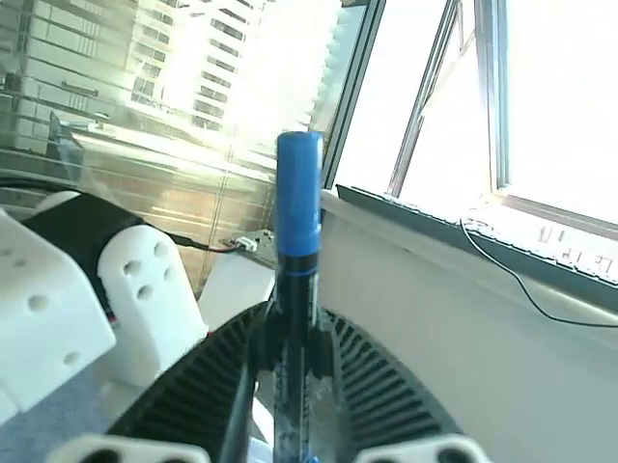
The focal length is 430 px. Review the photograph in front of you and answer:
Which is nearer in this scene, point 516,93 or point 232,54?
point 232,54

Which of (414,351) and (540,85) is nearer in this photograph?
(414,351)

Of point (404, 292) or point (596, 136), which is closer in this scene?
point (404, 292)

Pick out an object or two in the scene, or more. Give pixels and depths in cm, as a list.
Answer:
- blue-capped pen (296, 221): 10.1 cm

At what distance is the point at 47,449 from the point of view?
412 millimetres

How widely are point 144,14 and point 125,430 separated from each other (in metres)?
0.608

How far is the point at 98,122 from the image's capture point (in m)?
0.578

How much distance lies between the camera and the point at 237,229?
29.99 inches

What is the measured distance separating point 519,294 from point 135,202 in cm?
53.0

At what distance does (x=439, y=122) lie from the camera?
93.4cm

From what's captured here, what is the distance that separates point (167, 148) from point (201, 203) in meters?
0.103

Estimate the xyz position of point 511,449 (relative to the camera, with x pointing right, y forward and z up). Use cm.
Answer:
(21.6, 49.7, -24.7)

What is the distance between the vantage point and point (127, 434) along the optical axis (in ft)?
0.252

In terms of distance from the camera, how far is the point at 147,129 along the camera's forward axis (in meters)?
0.622

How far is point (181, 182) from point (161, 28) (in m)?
0.216

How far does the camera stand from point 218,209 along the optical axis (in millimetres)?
727

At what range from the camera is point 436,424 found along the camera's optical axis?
0.083 m

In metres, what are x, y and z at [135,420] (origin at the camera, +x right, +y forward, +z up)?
(-0.034, 0.080, -0.035)
